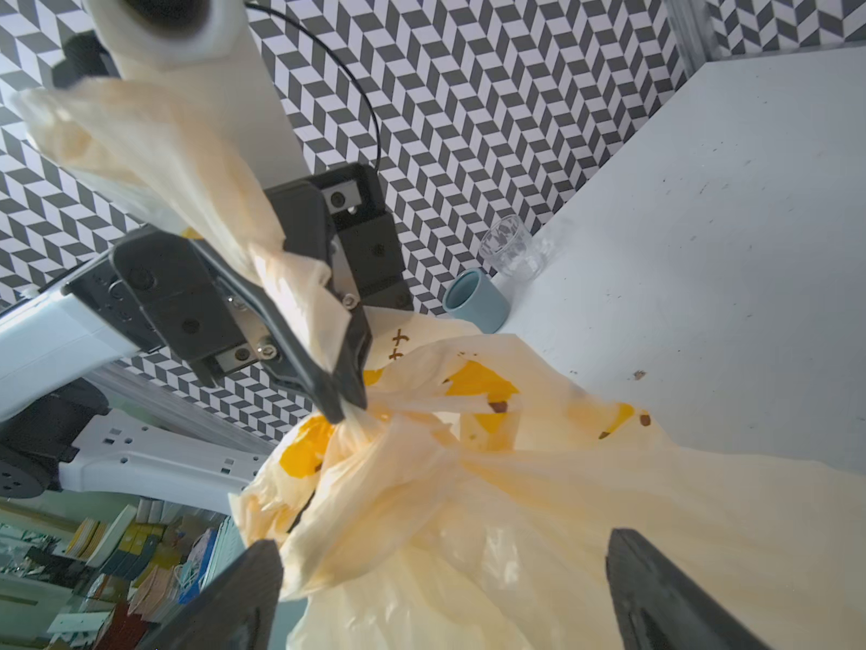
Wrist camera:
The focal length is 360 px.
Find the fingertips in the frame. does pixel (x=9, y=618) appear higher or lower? Lower.
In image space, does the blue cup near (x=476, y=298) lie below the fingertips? No.
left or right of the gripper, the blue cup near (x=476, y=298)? Right.
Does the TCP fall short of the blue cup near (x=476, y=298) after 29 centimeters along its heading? Yes.
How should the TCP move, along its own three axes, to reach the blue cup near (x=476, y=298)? Right by 8.8 centimeters, down by 10.2 centimeters and forward by 42.8 centimeters.
